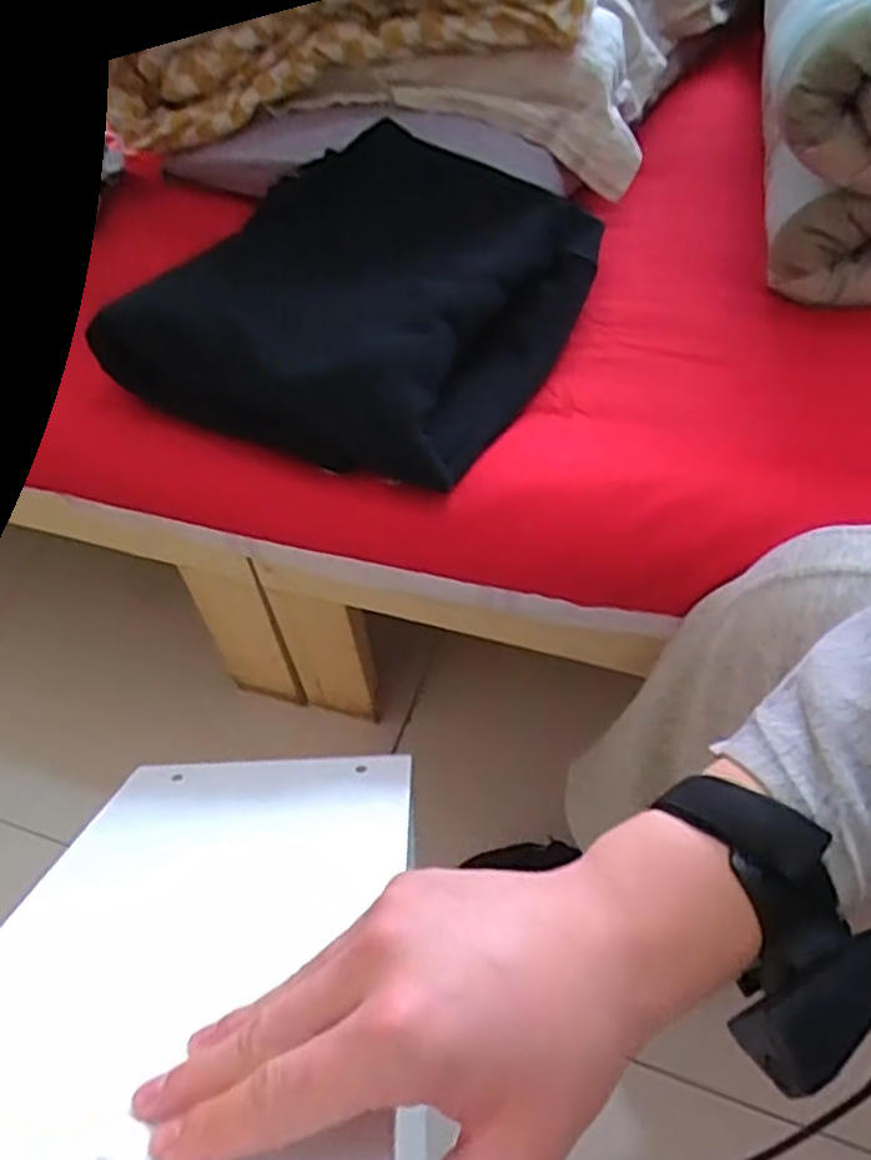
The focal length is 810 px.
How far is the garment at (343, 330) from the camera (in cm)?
65.9
